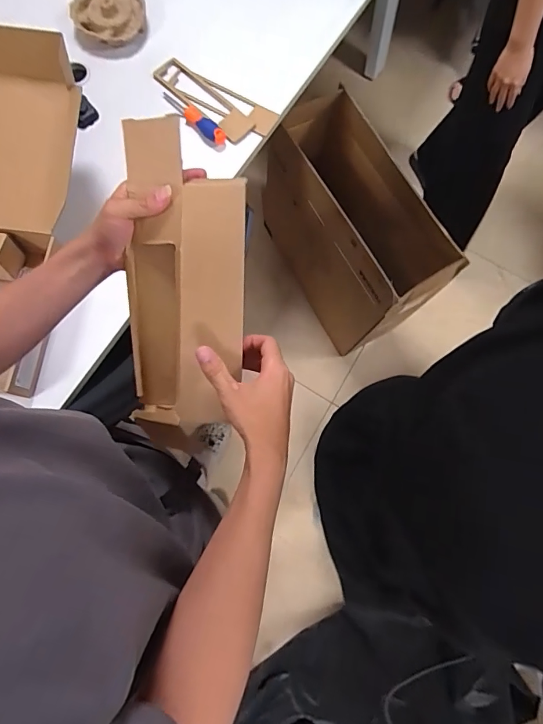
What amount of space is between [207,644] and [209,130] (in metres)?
0.823

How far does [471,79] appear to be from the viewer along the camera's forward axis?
3.890 ft

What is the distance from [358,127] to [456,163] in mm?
601

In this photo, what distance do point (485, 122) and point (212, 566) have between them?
4.747 ft

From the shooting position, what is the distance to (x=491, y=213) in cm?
183.0

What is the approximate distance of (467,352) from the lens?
460 mm

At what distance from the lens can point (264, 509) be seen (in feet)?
1.306

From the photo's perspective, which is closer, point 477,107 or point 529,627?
point 529,627

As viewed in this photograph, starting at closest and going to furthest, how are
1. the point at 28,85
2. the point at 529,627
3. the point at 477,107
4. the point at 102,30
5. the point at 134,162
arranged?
the point at 529,627 < the point at 134,162 < the point at 28,85 < the point at 102,30 < the point at 477,107

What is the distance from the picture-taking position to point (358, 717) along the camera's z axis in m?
0.986

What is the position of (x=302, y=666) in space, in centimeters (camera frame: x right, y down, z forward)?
(7.2, 72.8, 109.6)

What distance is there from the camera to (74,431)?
1.152 ft

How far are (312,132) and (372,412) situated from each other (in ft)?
2.857

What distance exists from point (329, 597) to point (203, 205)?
1.263 meters

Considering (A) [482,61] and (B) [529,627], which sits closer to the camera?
(B) [529,627]

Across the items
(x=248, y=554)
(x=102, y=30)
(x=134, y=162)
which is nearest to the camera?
(x=248, y=554)

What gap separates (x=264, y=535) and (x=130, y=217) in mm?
341

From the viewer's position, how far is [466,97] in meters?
1.243

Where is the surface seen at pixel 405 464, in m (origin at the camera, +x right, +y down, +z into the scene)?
(0.156, 0.118, 0.515)

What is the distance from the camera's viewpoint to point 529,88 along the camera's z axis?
1.076 meters

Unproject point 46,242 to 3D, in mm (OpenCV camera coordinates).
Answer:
(-394, -211, 706)

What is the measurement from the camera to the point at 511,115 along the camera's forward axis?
3.904ft

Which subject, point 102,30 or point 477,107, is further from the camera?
point 477,107
